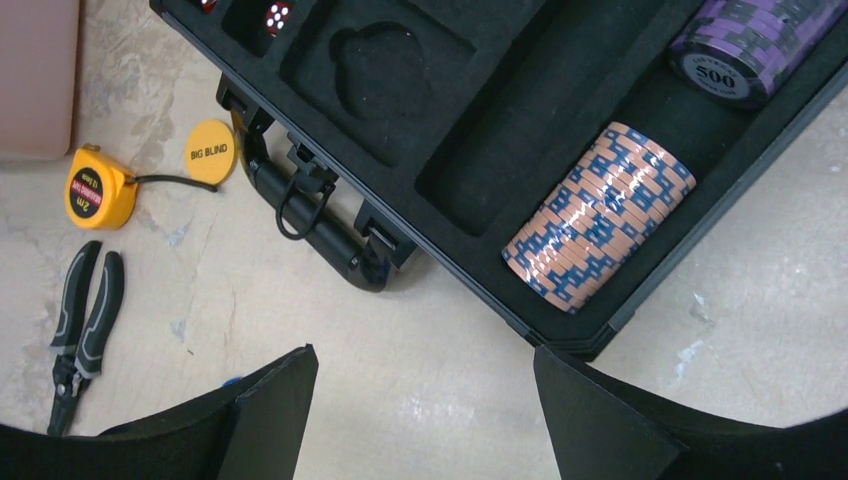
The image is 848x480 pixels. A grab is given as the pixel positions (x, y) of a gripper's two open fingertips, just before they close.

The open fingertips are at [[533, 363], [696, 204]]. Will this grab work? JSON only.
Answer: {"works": false, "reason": "slips"}

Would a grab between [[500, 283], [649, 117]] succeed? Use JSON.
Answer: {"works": true}

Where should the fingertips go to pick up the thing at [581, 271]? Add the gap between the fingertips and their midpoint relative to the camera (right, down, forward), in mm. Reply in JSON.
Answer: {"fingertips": [[517, 298], [668, 132]], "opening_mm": 86, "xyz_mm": [63, -10, 172]}

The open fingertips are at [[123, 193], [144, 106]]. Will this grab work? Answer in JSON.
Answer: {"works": false, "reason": "finger_hits_object"}

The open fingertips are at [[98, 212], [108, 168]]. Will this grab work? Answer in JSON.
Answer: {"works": false, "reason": "too_narrow"}

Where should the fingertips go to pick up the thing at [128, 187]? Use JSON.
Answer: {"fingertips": [[106, 244], [131, 154]]}

